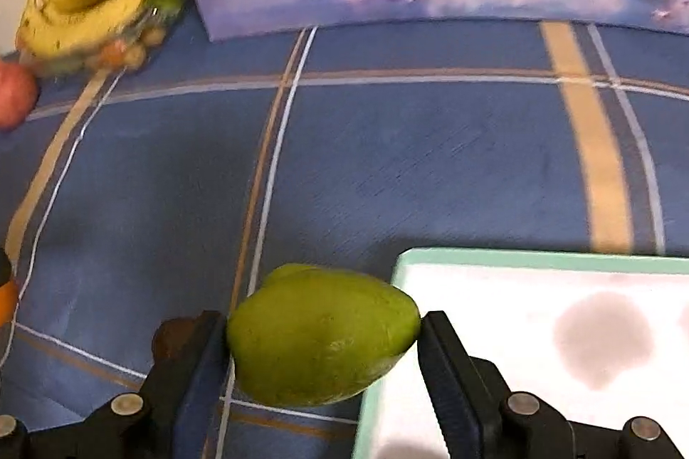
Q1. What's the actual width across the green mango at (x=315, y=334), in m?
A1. I'd estimate 0.045 metres.

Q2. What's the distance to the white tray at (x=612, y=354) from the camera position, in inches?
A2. It's roughly 6.8 inches from the lens.

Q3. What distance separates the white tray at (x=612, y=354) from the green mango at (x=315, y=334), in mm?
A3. I get 172 millimetres.

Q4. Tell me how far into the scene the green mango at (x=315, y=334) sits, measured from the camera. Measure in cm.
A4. Looks like 9.6 centimetres.

